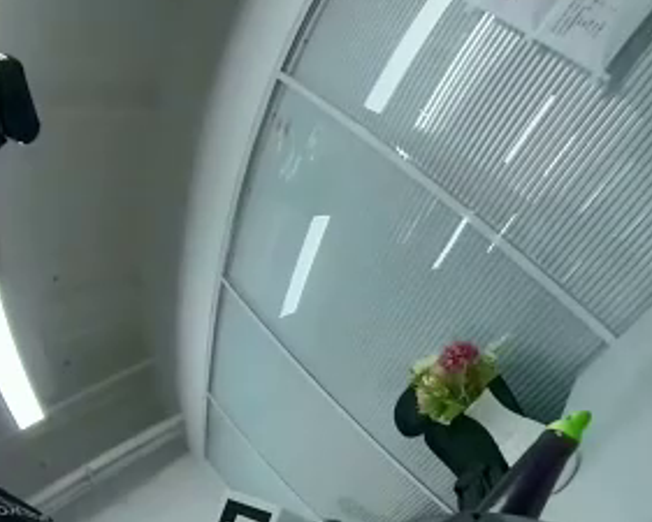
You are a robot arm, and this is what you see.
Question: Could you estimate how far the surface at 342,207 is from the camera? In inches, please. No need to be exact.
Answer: Roughly 56 in

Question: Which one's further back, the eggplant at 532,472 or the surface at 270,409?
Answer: The surface at 270,409

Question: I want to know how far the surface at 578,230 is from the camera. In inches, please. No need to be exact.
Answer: Roughly 32 in

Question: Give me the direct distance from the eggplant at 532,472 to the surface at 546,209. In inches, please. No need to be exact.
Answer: Roughly 35 in

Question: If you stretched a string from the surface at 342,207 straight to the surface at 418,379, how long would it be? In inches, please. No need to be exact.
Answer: Roughly 39 in

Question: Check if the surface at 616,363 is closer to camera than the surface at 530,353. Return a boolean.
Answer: True

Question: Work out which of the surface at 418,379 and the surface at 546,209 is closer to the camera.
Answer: The surface at 418,379

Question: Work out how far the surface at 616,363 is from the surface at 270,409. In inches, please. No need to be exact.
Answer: Roughly 77 in

